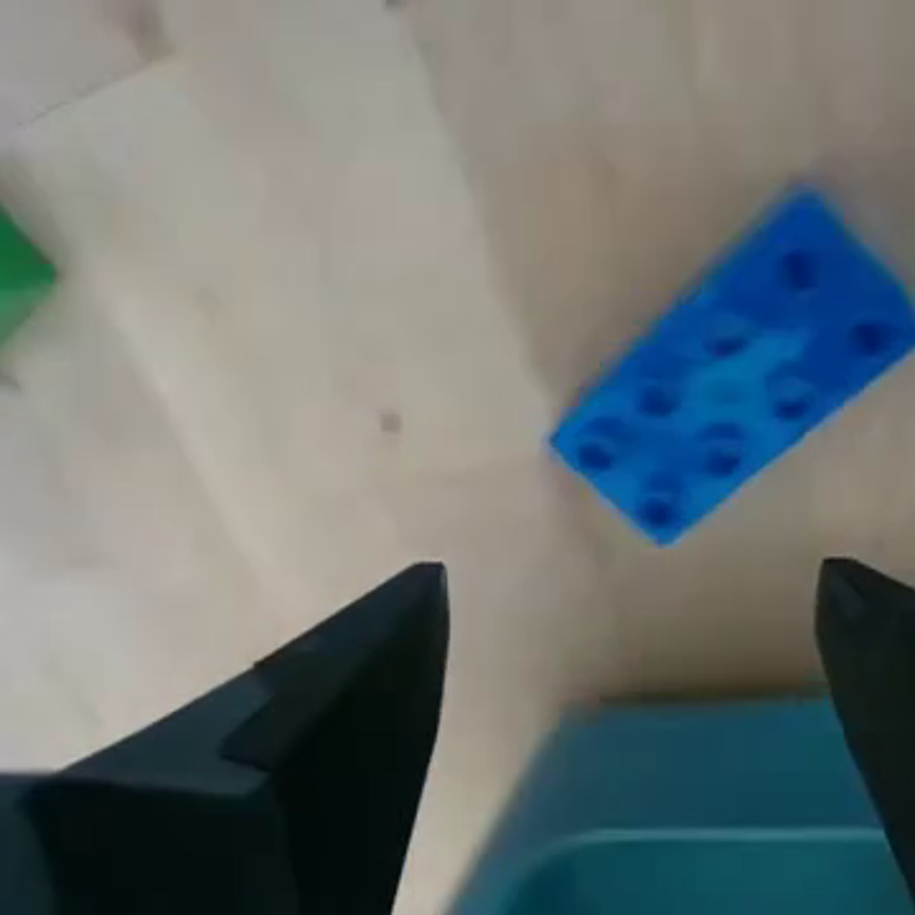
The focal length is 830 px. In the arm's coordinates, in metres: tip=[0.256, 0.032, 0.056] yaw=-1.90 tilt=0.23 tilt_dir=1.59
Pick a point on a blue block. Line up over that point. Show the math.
Blue block: at (794, 321)
Spot straight below the gripper: (677, 471)
Gap right in the image: about 0.018 m
Gap up in the image: about 0.028 m
Image right, in the arm's axes = (cos(yaw), sin(yaw)) = (cos(-1.90), sin(-1.90)) = (-0.323, -0.946)
Image up, in the arm's axes = (-sin(yaw), cos(yaw)) = (0.946, -0.323)
Move = gap right * image right + gap up * image up = 0.018 * (-0.323, -0.946) + 0.028 * (0.946, -0.323) = (0.021, -0.026) m
Target = tip + move = (0.256, 0.032) + (0.021, -0.026) = (0.277, 0.006) m
Distance to move = sqrt(0.021^2 + (-0.026)^2) = 0.033 m
Lined up before the move (within 0.02 m)? 0.033 >= 0.02, so no
